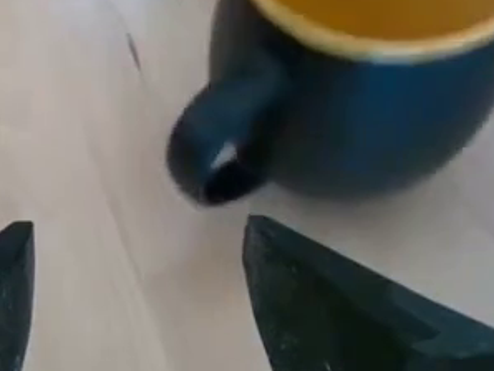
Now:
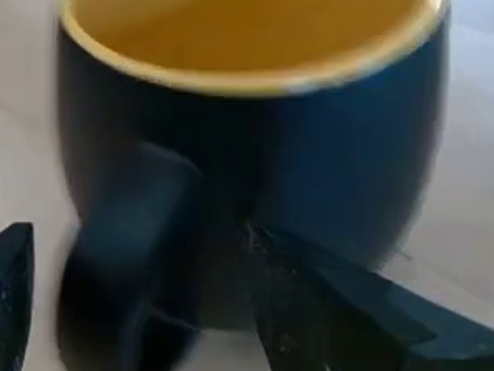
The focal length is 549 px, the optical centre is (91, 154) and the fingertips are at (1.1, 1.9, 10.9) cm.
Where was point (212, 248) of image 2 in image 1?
[284, 138]
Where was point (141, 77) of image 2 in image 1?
[272, 19]
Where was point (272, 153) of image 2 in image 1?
[341, 96]
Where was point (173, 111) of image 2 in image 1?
[284, 49]
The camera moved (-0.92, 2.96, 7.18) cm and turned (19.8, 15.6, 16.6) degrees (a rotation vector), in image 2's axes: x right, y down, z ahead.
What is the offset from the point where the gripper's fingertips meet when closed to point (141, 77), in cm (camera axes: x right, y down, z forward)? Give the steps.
Same point in image 1: (272, 19)
Lens distortion: small
With the camera's turn undone = (272, 19) rotated by (-19.8, -15.6, -16.6) degrees = (98, 190)
Shift in y = 190 − 77 = 113 px
Pixels from centre = 190 − 154 = 36 px
Depth = (focal length × move down − pixels from centre × move ahead) / shift = (549 × 2.96 − 36 × 7.18) / 113 = (1625.04 − 258.48) / 113 = 1366.56 / 113 = 12.1 cm
Right of the camera = (x − centre x) × depth / focal length = (141 − 91) × 12.1 / 549 = 1.1 cm
Down from the camera = (y − centre y) × depth / focal length = (77 − 154) × 12.1 / 549 = -1.7 cm
Offset = (right, down, depth) − fingertips = (1.1, -1.7, 12.1) − (1.1, 1.9, 10.9) = (0.0, -3.6, 1.2) cm
If I closed now, would that point be between the fingertips? no
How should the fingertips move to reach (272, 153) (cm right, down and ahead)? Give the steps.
Same point in image 1: (341, 96)
Lens distortion: small
With the camera's turn undone = (341, 96) rotated by (-19.8, -15.6, -16.6) degrees = (180, 240)
Shift in x = 180 − 272 = -92 px
Pixels from centre = 180 − 91 = 89 px
Depth = (focal length × move right − pixels from centre × move ahead) / shift = (549 × (-0.92) − 89 × 7.18) / (-92) = (-505.08 − 639.02) / (-92) = -1144.1 / (-92) = 12.4 cm
Right of the camera = (x − centre x) × depth / focal length = (272 − 91) × 12.4 / 549 = 4.1 cm
Down from the camera = (y − centre y) × depth / focal length = (153 − 154) × 12.4 / 549 = 0.0 cm
Offset = (right, down, depth) − fingertips = (4.1, 0.0, 12.4) − (1.1, 1.9, 10.9) = (3.0, -1.9, 1.5) cm
If I closed now, would that point be between the fingertips? no
